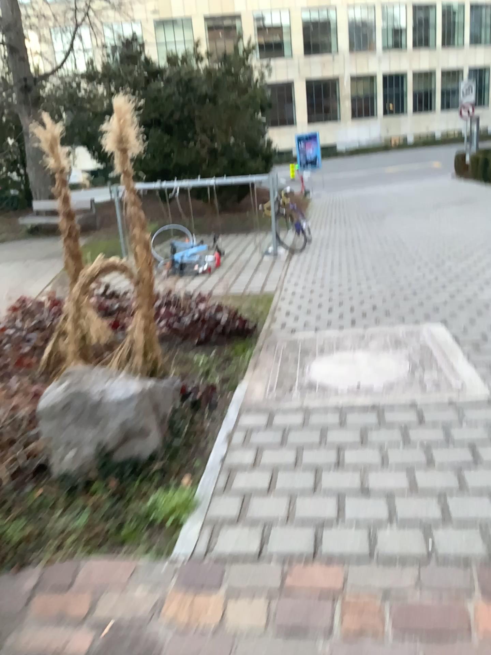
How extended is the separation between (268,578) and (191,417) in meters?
1.21

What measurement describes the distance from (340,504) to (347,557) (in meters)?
0.26

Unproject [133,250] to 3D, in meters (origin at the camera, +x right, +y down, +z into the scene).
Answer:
(-0.69, -0.43, 3.39)

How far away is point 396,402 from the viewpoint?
308cm

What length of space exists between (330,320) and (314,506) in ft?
8.78

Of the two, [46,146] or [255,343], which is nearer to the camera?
[46,146]

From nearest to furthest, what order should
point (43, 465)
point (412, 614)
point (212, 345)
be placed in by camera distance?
point (412, 614)
point (43, 465)
point (212, 345)

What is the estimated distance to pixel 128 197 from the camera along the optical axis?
3.32m

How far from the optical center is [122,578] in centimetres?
198

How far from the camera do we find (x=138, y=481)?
8.21 feet

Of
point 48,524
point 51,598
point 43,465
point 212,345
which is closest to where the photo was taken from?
point 51,598

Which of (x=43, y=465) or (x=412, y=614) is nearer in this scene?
(x=412, y=614)

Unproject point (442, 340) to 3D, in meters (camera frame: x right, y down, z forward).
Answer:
(1.43, 0.14, 3.96)

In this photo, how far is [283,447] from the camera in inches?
106

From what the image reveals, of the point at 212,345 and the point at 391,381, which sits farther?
the point at 212,345

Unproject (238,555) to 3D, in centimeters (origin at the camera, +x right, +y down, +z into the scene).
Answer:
(-2, 89, 207)

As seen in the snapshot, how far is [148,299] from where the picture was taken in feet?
11.5

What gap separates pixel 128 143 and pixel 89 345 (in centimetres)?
147

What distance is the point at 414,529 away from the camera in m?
2.01

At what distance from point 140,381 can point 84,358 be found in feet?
4.55

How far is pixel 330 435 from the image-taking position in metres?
2.80

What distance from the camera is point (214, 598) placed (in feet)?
6.04

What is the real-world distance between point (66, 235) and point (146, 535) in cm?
230
